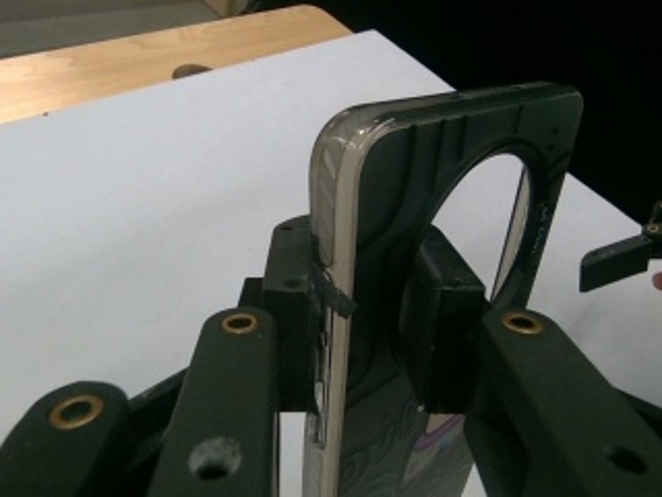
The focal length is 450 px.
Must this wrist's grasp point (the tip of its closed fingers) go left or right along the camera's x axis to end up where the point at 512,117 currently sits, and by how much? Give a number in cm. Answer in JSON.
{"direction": "right", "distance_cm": 3.0}

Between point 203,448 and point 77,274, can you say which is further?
point 77,274

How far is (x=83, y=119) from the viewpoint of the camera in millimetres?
325

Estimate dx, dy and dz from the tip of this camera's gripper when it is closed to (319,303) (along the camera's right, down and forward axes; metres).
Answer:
(-0.006, 0.008, -0.027)

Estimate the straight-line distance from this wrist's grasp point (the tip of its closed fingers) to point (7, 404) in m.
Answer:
0.196

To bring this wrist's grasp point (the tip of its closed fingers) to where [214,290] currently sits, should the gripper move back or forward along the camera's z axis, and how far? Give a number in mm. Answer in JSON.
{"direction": "forward", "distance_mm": 163}

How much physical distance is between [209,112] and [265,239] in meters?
0.136

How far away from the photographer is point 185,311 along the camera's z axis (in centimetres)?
26.1

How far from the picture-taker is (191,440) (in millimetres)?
50

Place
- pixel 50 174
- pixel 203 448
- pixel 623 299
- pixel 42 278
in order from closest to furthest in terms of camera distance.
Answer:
pixel 203 448 < pixel 42 278 < pixel 50 174 < pixel 623 299

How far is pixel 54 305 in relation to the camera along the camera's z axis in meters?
0.238

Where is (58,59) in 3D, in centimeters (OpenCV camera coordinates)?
(-24.5, -17.1, 38.8)

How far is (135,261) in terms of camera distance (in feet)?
0.885

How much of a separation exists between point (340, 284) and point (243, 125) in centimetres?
32.4

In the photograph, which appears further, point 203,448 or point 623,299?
point 623,299

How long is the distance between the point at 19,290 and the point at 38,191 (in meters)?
0.075

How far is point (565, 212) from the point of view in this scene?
0.439 metres

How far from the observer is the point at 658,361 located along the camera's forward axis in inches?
13.98

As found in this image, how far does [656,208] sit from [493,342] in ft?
0.906

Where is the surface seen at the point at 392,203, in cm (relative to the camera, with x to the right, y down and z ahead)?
(1.0, -0.8, 7.9)

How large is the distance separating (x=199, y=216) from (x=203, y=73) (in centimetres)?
17.0

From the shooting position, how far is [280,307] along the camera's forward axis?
3.09 inches

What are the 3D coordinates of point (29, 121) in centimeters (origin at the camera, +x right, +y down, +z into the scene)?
(-21.6, -9.2, 30.9)

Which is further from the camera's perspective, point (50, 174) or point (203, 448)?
point (50, 174)

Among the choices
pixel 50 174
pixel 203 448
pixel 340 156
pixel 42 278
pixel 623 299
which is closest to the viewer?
pixel 203 448

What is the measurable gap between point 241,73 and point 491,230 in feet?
0.884

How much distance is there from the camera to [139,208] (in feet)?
0.965
